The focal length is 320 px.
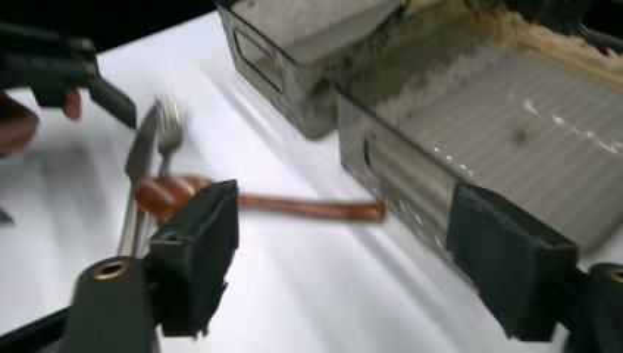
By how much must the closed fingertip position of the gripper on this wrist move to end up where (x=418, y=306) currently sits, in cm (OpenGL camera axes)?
(5.3, -6.9, -7.2)

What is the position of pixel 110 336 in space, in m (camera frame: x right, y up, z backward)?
(-0.030, -0.024, -0.048)

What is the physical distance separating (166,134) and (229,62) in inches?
5.03

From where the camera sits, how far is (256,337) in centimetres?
18.5

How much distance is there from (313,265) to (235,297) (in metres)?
0.05

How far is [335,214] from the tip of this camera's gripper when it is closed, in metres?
0.11

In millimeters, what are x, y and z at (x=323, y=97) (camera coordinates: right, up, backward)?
(10, 60, -246)

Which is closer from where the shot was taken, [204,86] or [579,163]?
[579,163]

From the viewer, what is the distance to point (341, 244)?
0.21 meters

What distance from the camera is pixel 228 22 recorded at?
0.29 meters

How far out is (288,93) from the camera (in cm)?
25.9

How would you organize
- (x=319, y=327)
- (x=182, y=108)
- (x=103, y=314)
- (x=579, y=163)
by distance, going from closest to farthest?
1. (x=103, y=314)
2. (x=319, y=327)
3. (x=579, y=163)
4. (x=182, y=108)

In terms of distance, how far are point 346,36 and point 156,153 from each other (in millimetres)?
248

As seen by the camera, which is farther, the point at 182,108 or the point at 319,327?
the point at 182,108

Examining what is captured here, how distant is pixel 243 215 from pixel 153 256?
17.5 centimetres

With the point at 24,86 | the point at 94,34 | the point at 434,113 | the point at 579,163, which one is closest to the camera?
the point at 24,86

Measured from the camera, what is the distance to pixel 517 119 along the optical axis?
0.876ft

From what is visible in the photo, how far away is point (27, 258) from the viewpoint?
9.24 inches

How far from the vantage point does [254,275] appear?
0.681 ft

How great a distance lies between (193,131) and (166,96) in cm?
6.5

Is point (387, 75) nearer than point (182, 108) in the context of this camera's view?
Yes

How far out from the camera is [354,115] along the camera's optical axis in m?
0.20

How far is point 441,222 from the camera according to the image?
0.18 metres

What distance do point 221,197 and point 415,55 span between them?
245 millimetres

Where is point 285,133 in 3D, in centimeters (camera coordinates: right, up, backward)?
(-2.3, 3.9, -28.8)

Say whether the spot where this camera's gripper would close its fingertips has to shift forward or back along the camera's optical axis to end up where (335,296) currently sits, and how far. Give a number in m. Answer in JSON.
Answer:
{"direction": "forward", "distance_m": 0.082}

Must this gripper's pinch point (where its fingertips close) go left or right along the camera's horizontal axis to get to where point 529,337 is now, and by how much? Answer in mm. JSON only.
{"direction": "right", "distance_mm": 39}
